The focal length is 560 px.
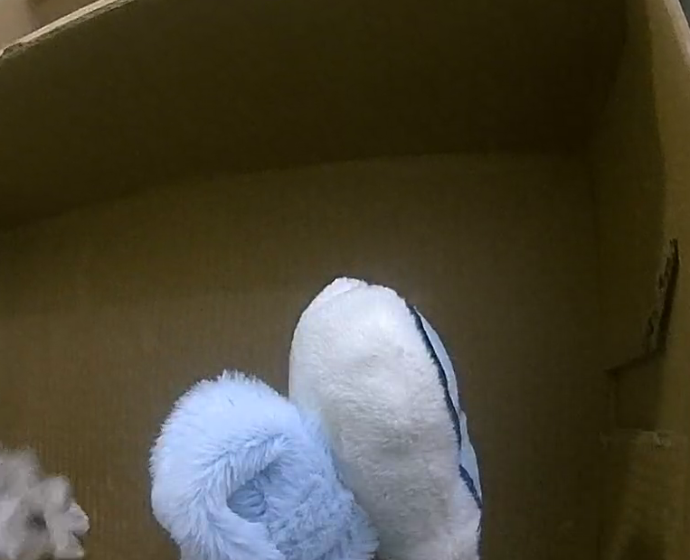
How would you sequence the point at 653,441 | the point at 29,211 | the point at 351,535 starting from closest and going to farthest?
the point at 351,535
the point at 653,441
the point at 29,211

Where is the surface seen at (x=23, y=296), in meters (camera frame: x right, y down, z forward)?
(-0.151, 0.001, 0.235)

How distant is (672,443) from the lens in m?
0.102

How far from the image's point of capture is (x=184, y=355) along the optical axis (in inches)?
7.96

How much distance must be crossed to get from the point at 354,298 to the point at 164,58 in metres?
0.094

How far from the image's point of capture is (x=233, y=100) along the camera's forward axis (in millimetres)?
166

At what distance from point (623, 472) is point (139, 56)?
0.577 ft

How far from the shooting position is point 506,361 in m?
0.173

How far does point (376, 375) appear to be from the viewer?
9.0cm

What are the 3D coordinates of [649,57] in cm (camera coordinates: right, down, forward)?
(6.6, -5.2, 10.1)

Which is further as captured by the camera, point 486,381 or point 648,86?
point 486,381

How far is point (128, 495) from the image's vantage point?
0.625 feet

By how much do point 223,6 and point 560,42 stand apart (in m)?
0.083

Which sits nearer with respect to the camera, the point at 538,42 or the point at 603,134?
the point at 538,42

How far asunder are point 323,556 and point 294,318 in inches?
4.46

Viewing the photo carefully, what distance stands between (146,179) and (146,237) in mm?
25

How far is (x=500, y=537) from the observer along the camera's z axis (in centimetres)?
15.6

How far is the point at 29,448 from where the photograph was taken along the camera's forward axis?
0.211 m

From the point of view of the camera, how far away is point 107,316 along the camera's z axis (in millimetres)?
218

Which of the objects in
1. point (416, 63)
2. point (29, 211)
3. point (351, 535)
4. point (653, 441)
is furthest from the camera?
point (29, 211)

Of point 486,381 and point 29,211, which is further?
point 29,211

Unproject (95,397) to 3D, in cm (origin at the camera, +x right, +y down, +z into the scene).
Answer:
(-10.2, 4.5, 20.8)

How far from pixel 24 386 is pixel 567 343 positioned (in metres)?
0.225
